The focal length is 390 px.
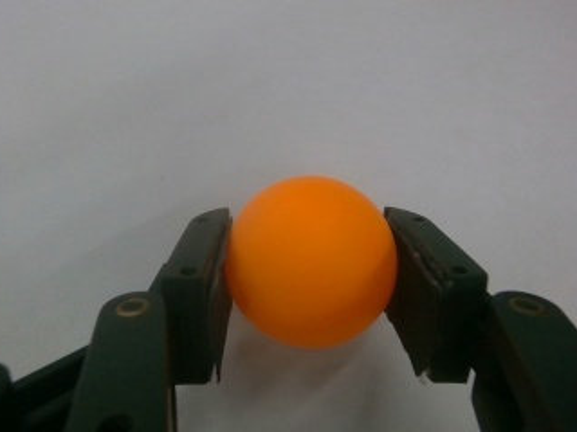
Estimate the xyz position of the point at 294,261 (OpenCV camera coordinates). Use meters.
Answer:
(0.001, 0.009, 0.076)

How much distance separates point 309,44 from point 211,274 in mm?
127

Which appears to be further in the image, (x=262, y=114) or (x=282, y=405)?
(x=262, y=114)

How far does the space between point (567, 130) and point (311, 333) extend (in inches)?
6.16

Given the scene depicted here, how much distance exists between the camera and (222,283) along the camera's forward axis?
8.4 centimetres

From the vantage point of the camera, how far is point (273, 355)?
113 millimetres

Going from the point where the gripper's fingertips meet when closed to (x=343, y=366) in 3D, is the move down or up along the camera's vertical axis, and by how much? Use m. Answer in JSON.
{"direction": "down", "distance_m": 0.036}

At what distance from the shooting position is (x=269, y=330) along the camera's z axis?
3.17 inches

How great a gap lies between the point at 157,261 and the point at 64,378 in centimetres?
5.9

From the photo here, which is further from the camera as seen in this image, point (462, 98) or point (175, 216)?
point (462, 98)

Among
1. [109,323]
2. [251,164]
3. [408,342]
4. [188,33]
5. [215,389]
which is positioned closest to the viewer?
[109,323]

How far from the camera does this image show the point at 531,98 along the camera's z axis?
6.86 inches

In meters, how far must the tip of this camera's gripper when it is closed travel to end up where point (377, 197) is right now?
0.041

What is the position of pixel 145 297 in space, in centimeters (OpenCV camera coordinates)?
(-2.6, 1.5, 6.9)

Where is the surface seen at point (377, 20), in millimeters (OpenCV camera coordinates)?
(40, -89, 180)

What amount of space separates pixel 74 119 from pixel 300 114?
0.268 ft

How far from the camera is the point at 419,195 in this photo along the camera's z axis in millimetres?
144

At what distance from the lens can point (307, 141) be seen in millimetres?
146

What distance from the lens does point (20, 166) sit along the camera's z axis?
12.4 centimetres

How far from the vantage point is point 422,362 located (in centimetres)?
7.7

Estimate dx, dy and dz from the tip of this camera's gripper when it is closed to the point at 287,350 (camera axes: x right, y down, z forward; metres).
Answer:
(-0.004, 0.032, 0.000)

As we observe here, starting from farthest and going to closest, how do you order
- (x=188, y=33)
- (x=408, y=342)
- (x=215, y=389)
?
(x=188, y=33) → (x=215, y=389) → (x=408, y=342)

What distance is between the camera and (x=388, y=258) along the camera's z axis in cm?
8.3

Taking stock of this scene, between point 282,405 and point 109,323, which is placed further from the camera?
point 282,405

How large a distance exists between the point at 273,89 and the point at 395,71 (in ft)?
0.180

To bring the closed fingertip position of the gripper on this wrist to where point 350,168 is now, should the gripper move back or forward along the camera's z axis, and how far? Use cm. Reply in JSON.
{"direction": "forward", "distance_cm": 3.0}

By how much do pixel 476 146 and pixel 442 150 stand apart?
0.050 feet
